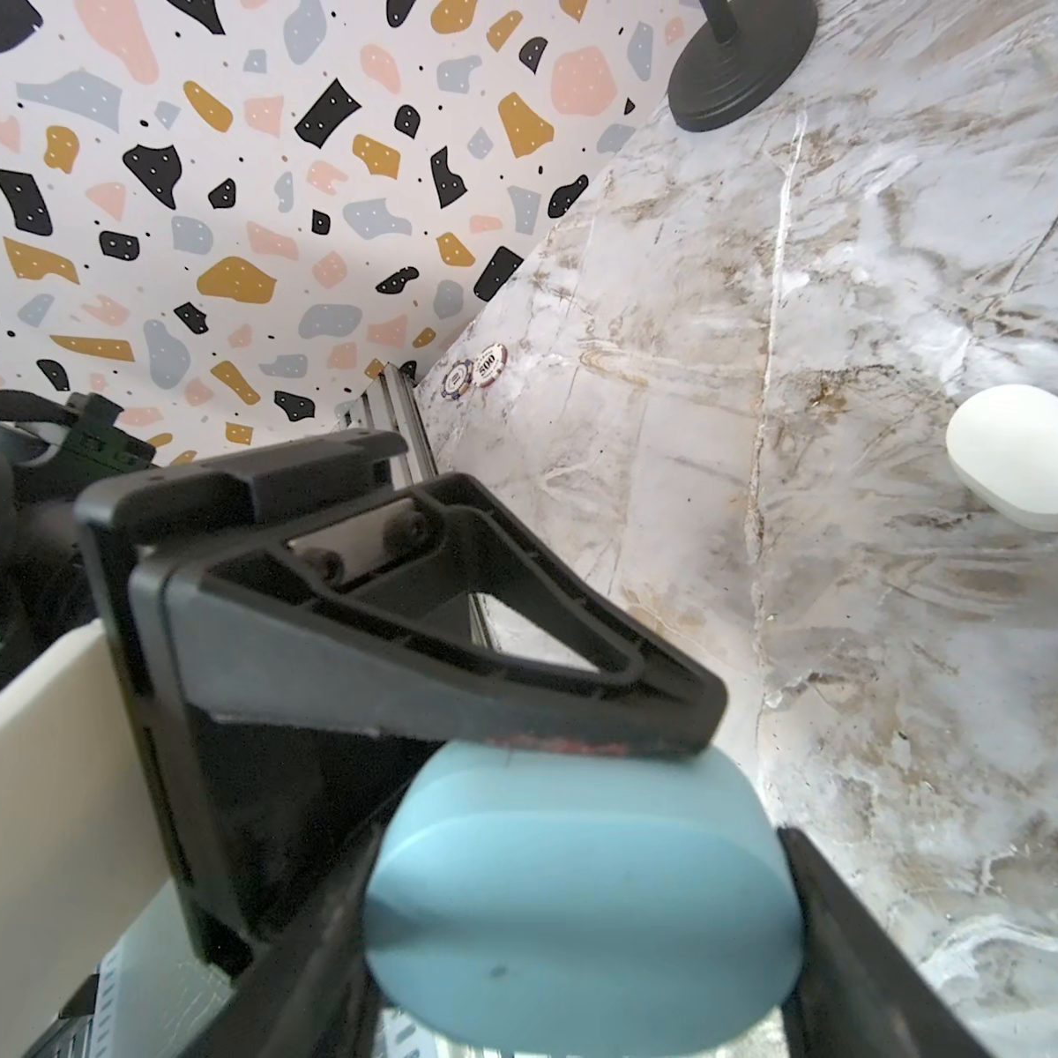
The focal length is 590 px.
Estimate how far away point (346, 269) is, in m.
0.57
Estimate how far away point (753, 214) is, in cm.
39.0
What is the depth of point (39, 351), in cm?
51.9
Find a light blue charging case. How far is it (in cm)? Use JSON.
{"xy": [585, 905], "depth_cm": 7.3}
